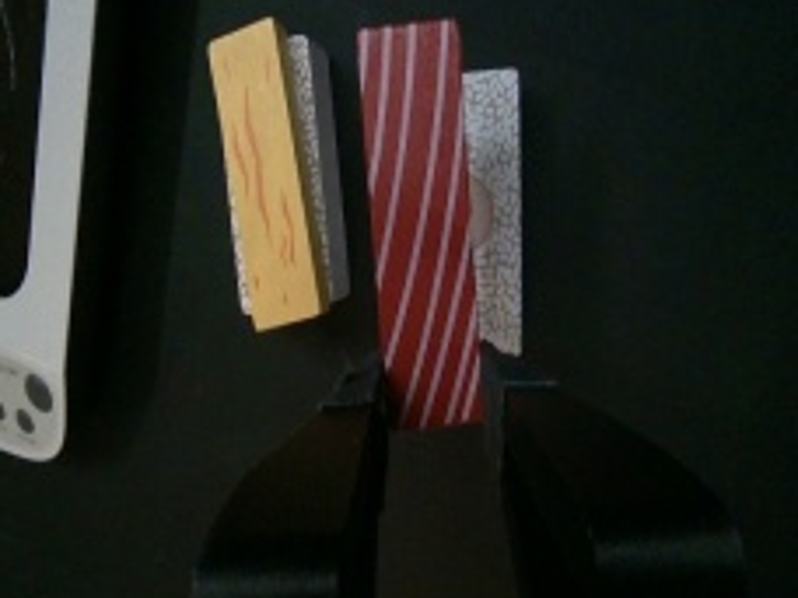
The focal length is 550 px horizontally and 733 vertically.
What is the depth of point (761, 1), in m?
0.168
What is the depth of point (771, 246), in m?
0.173
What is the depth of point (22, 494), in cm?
26.7
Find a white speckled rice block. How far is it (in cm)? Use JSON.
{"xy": [491, 204], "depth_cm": 17.7}
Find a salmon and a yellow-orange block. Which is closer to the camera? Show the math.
Salmon: at (418, 113), depth ≈ 12.9 cm
Yellow-orange block: at (267, 169), depth ≈ 18.4 cm
Comparison: 12.9 < 18.4
Closer: salmon
